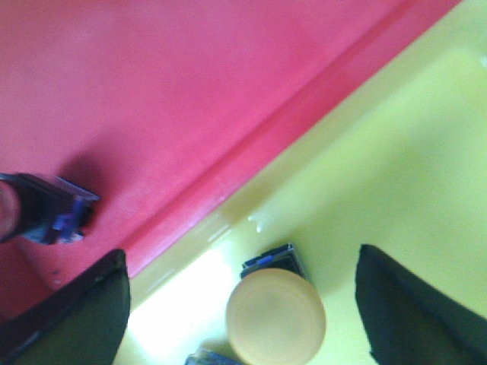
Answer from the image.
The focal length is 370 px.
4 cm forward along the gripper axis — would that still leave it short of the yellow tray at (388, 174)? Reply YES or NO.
YES
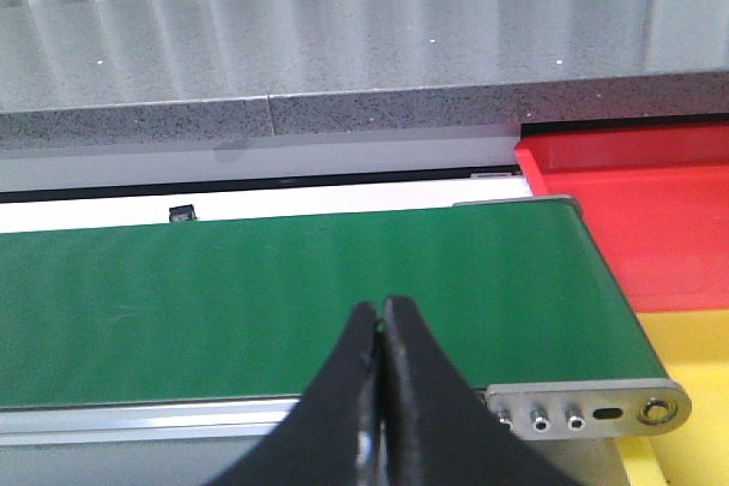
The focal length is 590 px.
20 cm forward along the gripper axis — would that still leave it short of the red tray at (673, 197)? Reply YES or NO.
YES
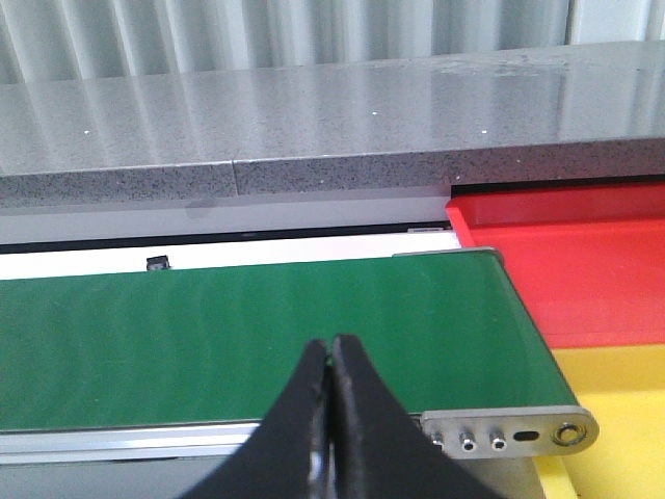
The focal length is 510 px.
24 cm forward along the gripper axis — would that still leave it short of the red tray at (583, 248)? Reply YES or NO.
YES
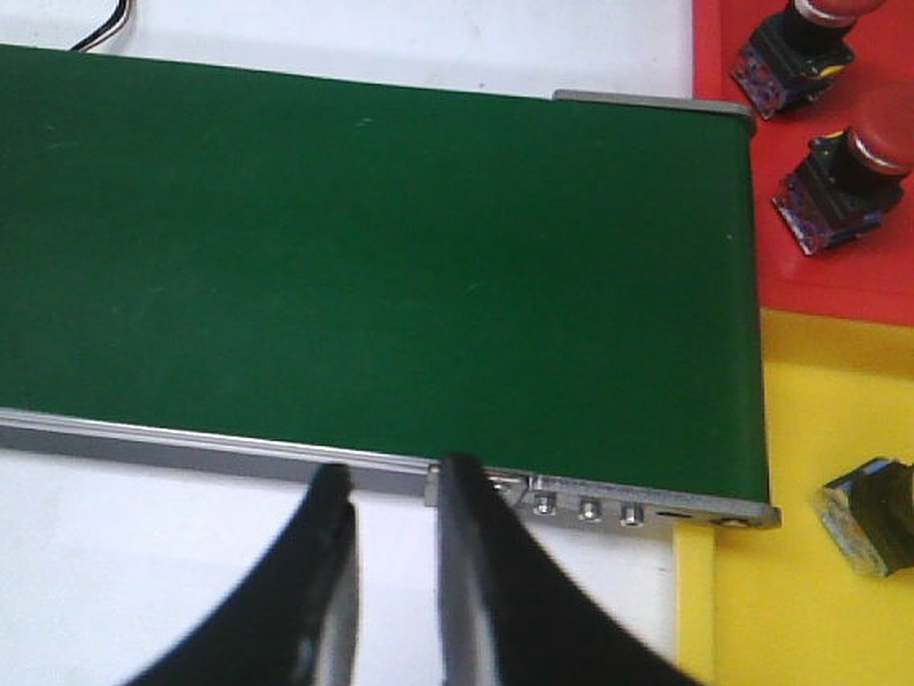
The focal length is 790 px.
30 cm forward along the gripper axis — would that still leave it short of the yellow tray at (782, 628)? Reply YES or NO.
NO
